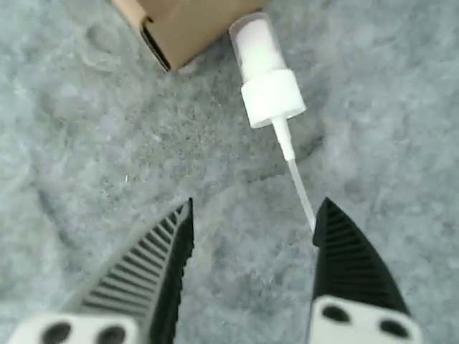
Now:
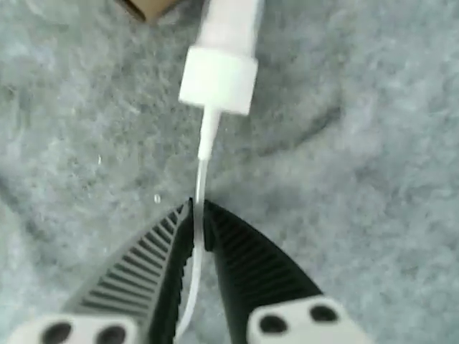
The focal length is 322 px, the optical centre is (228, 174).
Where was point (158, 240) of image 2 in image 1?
on the gripper
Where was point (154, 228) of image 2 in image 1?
on the gripper
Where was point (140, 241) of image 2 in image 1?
on the gripper
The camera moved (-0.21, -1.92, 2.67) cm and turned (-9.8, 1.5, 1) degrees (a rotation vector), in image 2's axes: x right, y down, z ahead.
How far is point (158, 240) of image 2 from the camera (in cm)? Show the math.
Same point in image 1: it moves with the camera, so can't triangulate
Estimated depth ~ 10.6 cm
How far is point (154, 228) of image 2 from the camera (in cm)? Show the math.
Same point in image 1: it moves with the camera, so can't triangulate
Estimated depth ~ 11.2 cm
